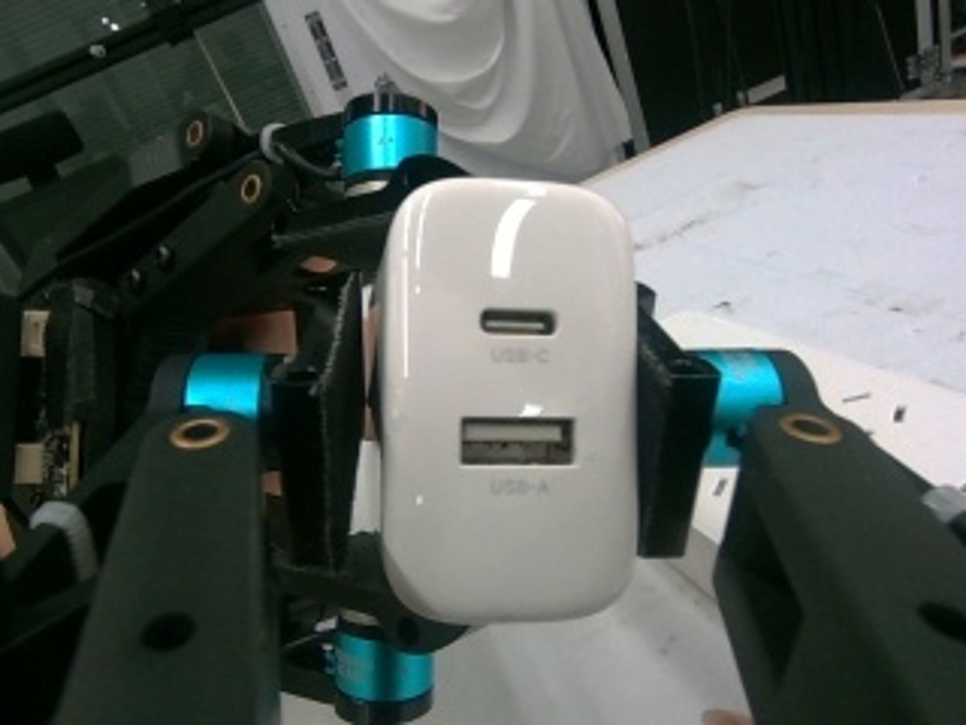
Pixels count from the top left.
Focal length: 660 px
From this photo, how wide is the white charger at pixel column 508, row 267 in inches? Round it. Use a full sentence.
The estimated width of the white charger at pixel column 508, row 267 is 1 inch.
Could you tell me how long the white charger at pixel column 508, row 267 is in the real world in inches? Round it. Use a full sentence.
At full length, the white charger at pixel column 508, row 267 measures close to 2 inches.
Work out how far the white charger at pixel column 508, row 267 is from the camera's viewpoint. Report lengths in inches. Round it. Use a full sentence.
Looking through the camera, the white charger at pixel column 508, row 267 is about 3 inches away.
